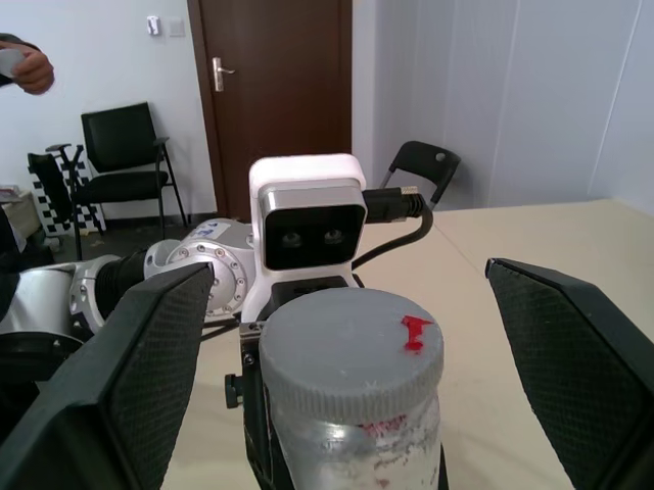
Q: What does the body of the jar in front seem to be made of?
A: Clear plastic
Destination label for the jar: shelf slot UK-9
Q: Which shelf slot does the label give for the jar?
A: Slot UK-9
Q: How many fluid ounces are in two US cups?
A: 16 fluid ounces
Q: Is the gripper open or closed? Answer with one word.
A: Open
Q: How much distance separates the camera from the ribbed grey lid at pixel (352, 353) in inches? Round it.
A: about 3in
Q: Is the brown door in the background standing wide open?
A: No, the brown door is shut.
